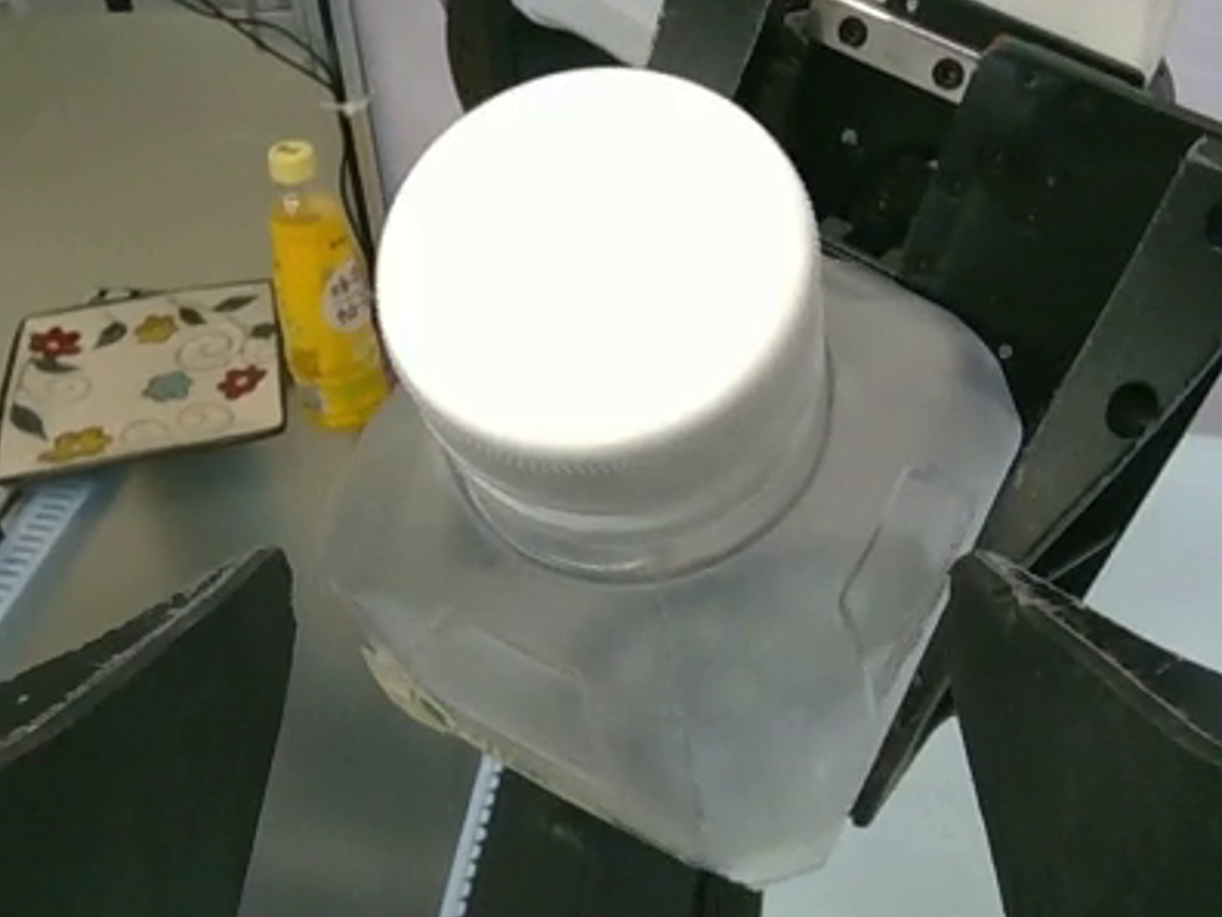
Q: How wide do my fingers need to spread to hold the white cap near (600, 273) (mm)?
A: about 37 millimeters
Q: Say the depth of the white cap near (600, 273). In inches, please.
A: about 4.0 inches
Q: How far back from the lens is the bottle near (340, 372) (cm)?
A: about 87.8 centimeters
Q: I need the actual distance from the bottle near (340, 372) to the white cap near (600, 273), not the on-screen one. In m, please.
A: about 0.803 meters
